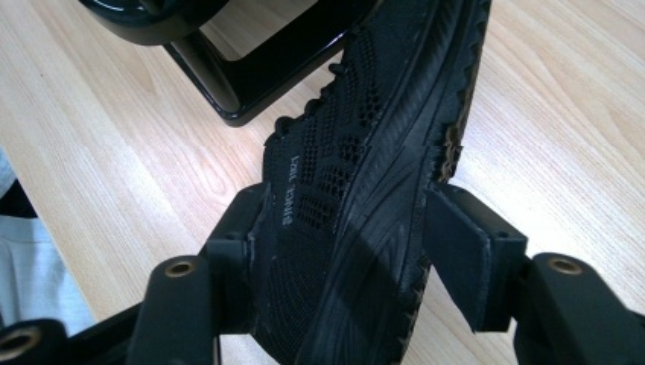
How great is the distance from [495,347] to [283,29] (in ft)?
0.838

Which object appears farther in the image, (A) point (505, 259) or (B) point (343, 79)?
(B) point (343, 79)

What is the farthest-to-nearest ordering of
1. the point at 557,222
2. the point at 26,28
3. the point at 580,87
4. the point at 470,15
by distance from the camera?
1. the point at 26,28
2. the point at 580,87
3. the point at 557,222
4. the point at 470,15

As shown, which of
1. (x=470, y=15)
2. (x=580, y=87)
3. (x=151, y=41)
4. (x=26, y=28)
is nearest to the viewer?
(x=470, y=15)

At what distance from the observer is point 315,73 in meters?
0.250

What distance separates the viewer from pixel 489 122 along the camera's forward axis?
22.7 centimetres

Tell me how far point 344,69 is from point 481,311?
0.481ft

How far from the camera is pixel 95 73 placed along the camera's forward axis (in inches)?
10.56

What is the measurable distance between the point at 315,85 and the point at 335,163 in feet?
0.377

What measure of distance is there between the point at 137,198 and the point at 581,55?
1.092 feet

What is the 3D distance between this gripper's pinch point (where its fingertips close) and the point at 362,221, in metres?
0.026

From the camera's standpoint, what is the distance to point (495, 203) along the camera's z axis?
0.212m

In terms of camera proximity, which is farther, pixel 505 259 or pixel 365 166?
pixel 365 166

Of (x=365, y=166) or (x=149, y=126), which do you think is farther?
(x=149, y=126)

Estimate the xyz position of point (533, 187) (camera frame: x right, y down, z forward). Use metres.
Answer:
(0.137, 0.003, 0.213)

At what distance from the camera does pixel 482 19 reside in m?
0.133

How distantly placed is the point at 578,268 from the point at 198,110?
246mm

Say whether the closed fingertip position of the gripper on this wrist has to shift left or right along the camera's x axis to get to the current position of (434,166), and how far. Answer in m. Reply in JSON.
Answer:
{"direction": "right", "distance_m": 0.037}

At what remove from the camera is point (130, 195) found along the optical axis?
237mm

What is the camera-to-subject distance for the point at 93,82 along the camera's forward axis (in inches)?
10.48

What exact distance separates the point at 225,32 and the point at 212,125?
0.274ft

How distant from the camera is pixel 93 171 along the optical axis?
24.5cm

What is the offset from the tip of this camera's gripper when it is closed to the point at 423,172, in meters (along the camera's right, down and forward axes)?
(0.032, -0.011, 0.022)

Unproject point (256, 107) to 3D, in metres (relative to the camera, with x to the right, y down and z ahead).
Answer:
(-0.047, -0.054, 0.238)

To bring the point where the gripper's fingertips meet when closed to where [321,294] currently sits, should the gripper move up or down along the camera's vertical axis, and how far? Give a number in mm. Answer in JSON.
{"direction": "down", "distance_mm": 40}

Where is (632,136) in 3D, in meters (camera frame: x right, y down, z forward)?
(0.203, -0.030, 0.215)

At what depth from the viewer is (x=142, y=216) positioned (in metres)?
0.232
